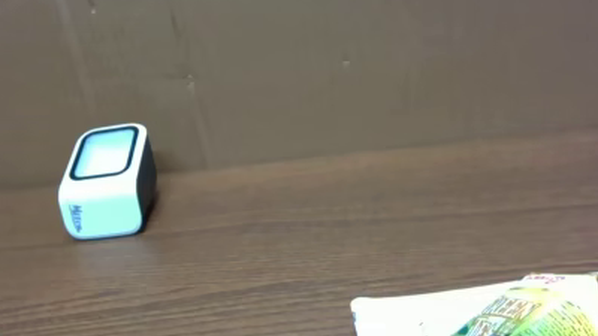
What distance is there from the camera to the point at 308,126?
24.52 inches

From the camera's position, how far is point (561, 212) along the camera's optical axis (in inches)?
18.01

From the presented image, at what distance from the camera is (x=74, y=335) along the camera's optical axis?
370mm

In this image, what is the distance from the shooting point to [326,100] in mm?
607

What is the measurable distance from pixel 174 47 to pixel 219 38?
58 millimetres

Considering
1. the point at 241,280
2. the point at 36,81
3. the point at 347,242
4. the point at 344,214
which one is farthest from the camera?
the point at 36,81

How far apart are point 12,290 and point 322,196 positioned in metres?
0.331

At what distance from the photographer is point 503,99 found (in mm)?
598

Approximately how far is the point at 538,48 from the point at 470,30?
0.078 meters

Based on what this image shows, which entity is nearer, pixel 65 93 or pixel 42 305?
pixel 42 305

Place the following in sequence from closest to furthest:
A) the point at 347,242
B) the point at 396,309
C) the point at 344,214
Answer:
the point at 396,309
the point at 347,242
the point at 344,214

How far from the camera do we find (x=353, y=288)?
1.284ft

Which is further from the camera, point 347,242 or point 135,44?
point 135,44

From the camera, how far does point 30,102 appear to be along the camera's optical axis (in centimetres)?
62.7

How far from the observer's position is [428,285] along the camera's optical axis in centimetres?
38.7

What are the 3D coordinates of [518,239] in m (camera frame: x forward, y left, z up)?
(0.427, -0.180, -0.060)

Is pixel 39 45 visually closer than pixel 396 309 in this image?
No

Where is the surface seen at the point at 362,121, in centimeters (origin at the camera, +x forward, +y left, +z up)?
(61.7, -7.6, 5.7)

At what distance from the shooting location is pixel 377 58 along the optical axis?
1.917ft

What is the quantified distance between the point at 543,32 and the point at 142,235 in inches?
19.19

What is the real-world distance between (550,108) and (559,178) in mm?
123

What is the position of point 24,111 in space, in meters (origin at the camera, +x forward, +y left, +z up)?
(0.633, 0.381, 0.079)

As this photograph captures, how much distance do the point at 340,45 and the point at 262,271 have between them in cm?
29.0
